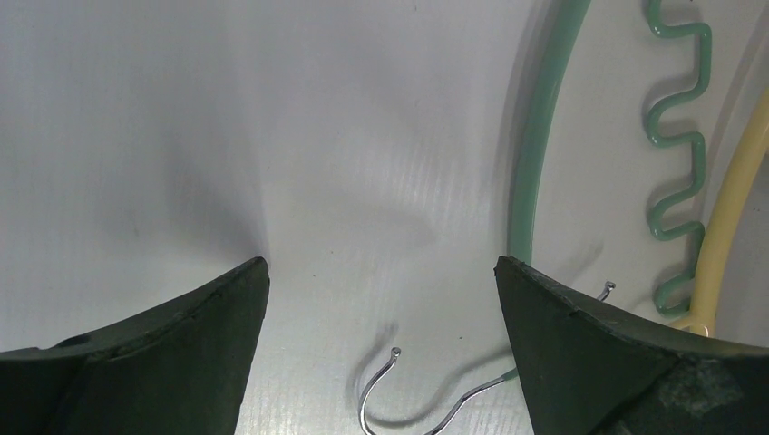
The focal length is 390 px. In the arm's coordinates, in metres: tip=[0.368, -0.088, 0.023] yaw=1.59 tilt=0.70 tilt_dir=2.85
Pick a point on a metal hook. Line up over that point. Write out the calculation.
Metal hook: pixel (447, 419)
Where the gripper would land: (374, 254)
Offset right in the image ≈ 0.038 m
Offset up in the image ≈ -0.092 m
Image right, in the arm's axes = (cos(yaw), sin(yaw)) = (cos(1.59), sin(1.59)) = (-0.019, 1.000)
Image up, in the arm's axes = (-sin(yaw), cos(yaw)) = (-1.000, -0.019)
Move = offset right · image right + offset up · image up = 0.038 · (-0.019, 1.000) + (-0.092) · (-1.000, -0.019) = (0.091, 0.040) m
Goal = tip + move = (0.368, -0.088) + (0.091, 0.040) = (0.459, -0.048) m
Distance to move = √(0.091² + 0.040²) = 0.099 m
Lined up to begin with (within 0.02 m)? 0.099 ≥ 0.02, so no
